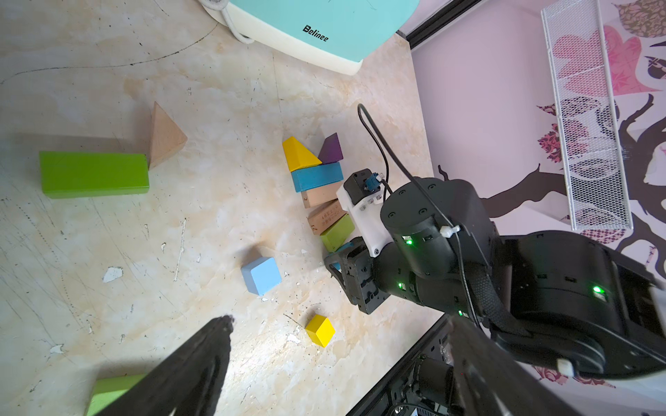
1. Pretend the robot grabs the yellow cube near x=320, y=330 and brings it to the green bar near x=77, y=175. Does the gripper carry it left or right in the frame?
(A) right (B) left
(B) left
2. Which way — right or left — should the gripper move to line up with the light blue block near x=262, y=278?
(A) left (B) right
(A) left
3. Tell me: is the yellow cube near x=320, y=330 closer to or farther from the camera than the green bar?
(A) closer (B) farther
(B) farther
4. Within the camera frame, is the light blue block near x=262, y=278 situated up or down from the green bar?
(A) down (B) up
(A) down
